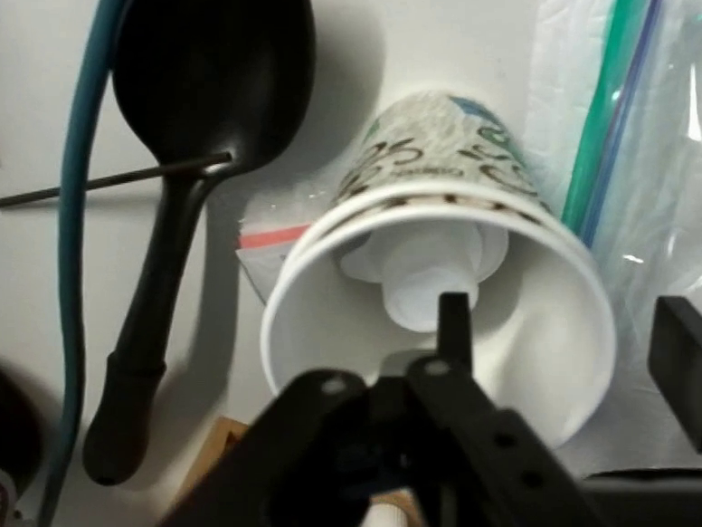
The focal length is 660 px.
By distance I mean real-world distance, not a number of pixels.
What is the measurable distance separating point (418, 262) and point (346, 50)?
0.102 m

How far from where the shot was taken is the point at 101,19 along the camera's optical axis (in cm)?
21.8

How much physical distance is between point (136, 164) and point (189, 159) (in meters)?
0.037

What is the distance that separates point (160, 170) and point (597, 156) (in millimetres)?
166

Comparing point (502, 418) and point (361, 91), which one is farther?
point (361, 91)

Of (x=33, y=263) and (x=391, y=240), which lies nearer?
(x=391, y=240)

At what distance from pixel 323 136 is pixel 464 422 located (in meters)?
0.185

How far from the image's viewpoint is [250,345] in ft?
1.083

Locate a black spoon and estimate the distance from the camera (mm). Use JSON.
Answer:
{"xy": [213, 45], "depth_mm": 227}

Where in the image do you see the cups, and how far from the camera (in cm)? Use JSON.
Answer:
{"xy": [441, 159], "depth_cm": 17.3}

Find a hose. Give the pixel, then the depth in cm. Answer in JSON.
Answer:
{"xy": [75, 235], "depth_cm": 26.4}

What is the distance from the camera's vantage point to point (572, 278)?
16.4 centimetres

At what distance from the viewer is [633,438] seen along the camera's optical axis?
333 mm

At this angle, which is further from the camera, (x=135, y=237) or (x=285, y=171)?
(x=135, y=237)

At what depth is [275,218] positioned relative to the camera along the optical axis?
0.289 meters

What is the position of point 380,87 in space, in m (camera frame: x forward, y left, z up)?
(0.253, -0.012, 0.067)

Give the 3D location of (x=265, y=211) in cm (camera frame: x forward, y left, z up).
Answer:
(28.8, 3.5, 2.2)

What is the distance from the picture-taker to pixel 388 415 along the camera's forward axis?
11.9 cm

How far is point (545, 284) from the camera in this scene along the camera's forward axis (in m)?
0.184

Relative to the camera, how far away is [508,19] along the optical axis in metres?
0.233
